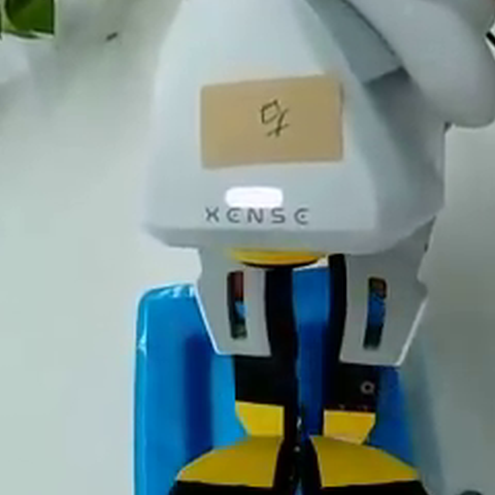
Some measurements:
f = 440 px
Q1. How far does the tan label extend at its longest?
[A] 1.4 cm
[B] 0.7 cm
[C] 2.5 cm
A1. C

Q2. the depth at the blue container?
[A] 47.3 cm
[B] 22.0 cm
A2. B

